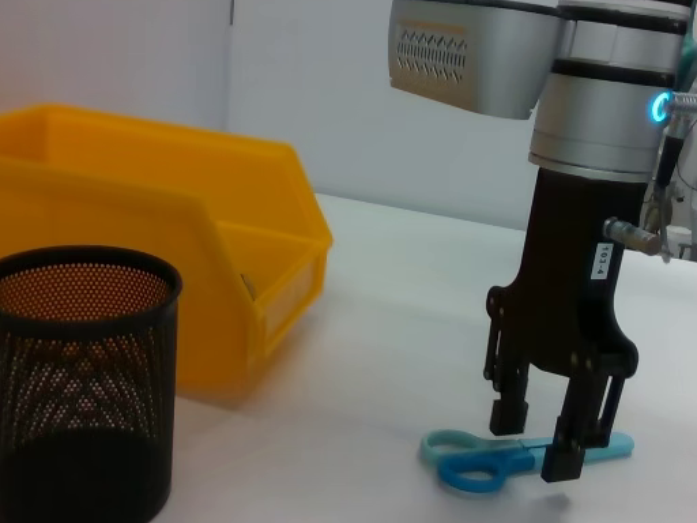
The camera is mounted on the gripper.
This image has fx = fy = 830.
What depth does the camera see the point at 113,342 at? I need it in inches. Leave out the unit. 13
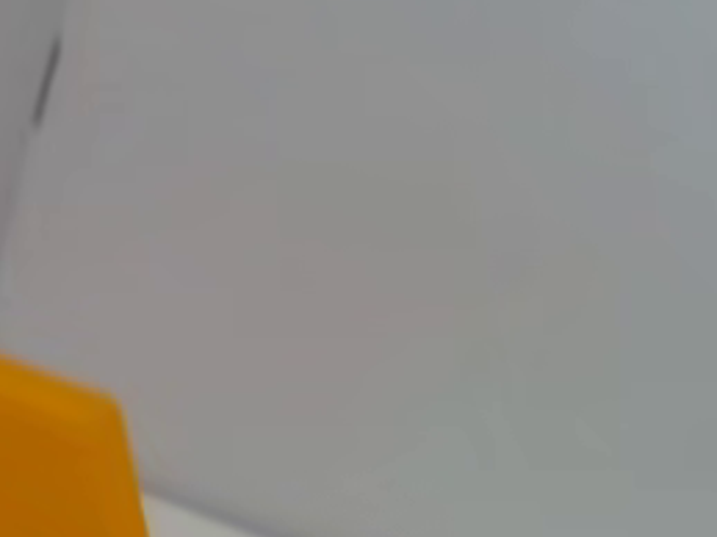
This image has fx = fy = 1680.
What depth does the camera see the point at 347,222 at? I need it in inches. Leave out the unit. 32
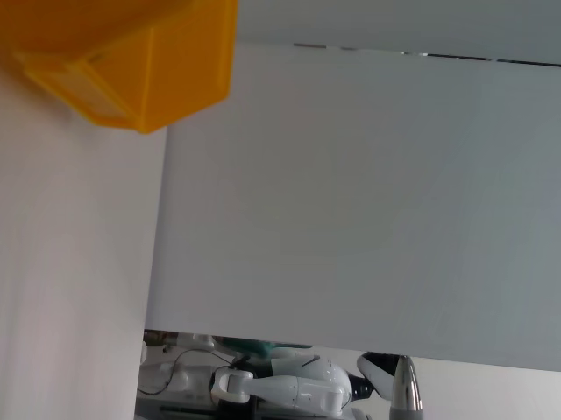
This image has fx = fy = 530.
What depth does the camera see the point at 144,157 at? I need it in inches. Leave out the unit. 24
